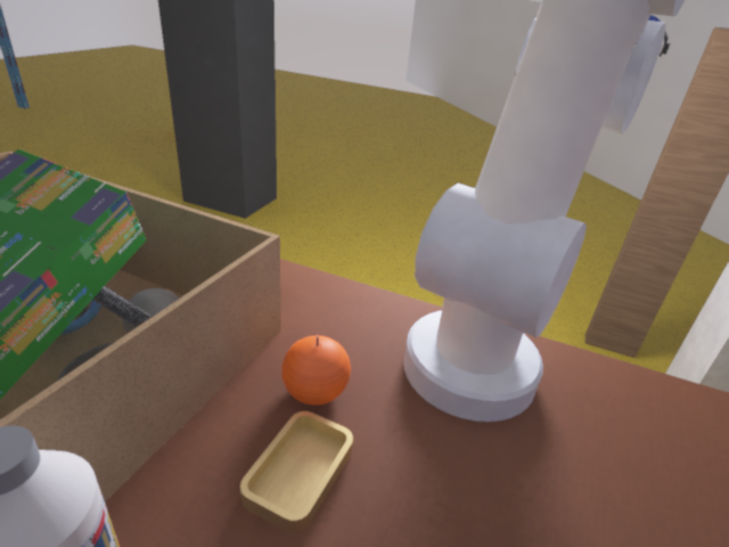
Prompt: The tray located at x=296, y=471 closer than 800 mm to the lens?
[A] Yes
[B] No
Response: [A] Yes

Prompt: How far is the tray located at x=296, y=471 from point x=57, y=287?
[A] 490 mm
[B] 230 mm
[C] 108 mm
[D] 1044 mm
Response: [B] 230 mm

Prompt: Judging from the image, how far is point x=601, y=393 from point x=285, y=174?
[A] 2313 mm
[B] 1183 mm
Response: [A] 2313 mm

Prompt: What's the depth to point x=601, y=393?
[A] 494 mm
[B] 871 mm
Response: [A] 494 mm

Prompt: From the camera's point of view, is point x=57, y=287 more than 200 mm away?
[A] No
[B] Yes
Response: [B] Yes

